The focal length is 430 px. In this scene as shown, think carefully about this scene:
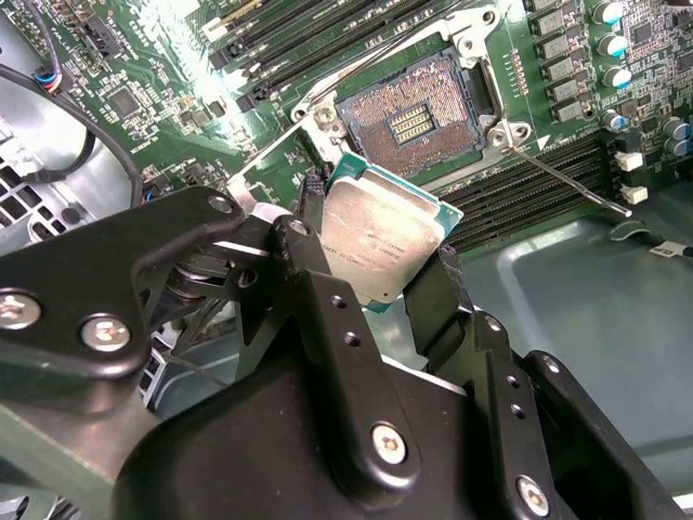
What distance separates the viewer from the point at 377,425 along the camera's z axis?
6.5 centimetres

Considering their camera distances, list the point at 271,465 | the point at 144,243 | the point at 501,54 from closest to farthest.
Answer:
the point at 271,465
the point at 144,243
the point at 501,54

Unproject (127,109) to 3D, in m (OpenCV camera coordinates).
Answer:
(-0.107, -0.073, 0.209)

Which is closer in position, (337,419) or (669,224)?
(337,419)

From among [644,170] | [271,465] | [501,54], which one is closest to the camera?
[271,465]

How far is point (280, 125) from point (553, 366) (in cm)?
16.3

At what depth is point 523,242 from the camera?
0.810 ft

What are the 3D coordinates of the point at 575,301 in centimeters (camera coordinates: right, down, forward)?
(11.1, 2.1, 20.6)

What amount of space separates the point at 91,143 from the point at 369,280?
17.3 cm

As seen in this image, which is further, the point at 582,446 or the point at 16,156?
the point at 16,156

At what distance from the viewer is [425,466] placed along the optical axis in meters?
0.07

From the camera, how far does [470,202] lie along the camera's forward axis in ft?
0.76

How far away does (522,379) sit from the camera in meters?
0.10

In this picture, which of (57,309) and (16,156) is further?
(16,156)

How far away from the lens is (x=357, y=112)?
205 mm

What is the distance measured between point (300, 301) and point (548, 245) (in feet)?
0.64

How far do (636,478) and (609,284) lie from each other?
0.14m

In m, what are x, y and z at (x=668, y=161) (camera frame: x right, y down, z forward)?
(0.167, -0.049, 0.218)

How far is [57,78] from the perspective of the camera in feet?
0.60

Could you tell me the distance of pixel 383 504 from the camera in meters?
0.06

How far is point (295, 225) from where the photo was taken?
0.12 meters

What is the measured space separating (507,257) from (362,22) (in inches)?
5.78

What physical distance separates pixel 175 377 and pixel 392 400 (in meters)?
0.28
